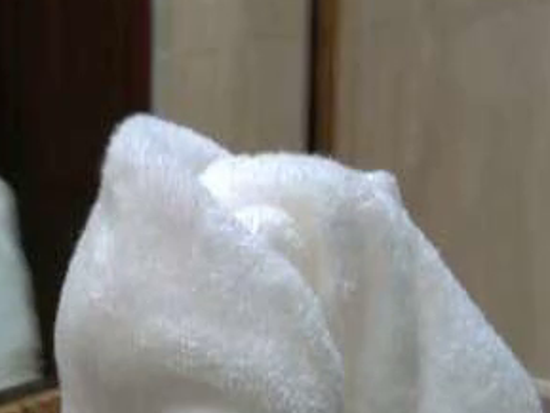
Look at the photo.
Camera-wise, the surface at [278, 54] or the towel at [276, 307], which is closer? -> The towel at [276, 307], by the look of it.
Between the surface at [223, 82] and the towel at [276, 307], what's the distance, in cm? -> That's roughly 72.5 cm.
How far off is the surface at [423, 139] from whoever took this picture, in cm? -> Around 74.4 cm.
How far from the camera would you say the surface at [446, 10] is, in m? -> The depth is 0.730 m.
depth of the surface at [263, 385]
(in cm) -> I'd say 19.2 cm.
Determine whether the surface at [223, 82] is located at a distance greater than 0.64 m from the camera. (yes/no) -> Yes.
